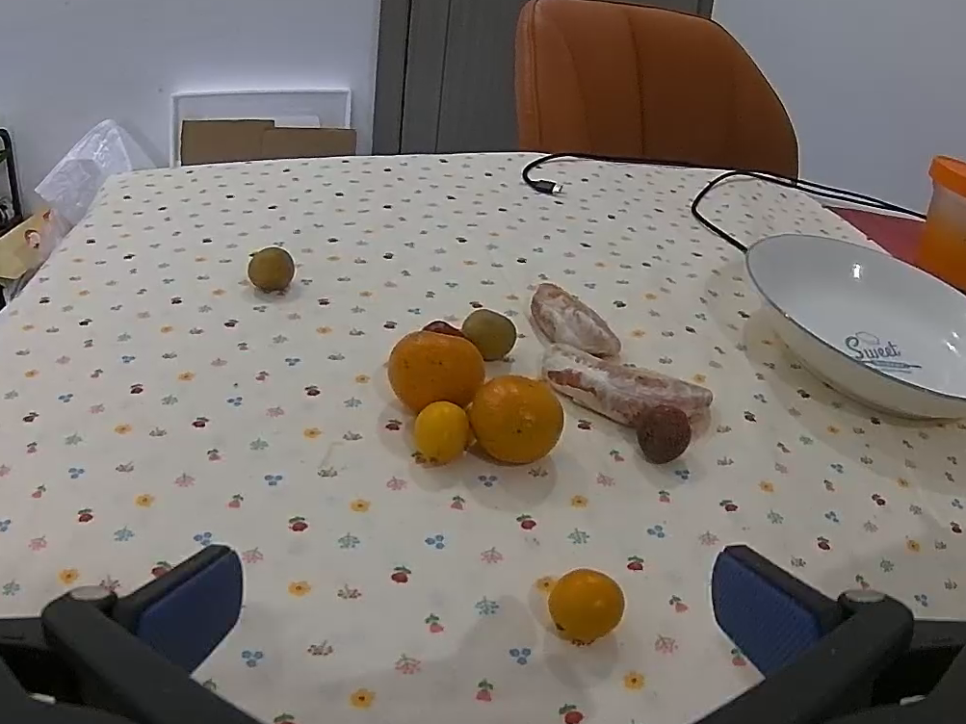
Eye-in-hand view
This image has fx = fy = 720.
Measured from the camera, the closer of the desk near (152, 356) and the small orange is the small orange.
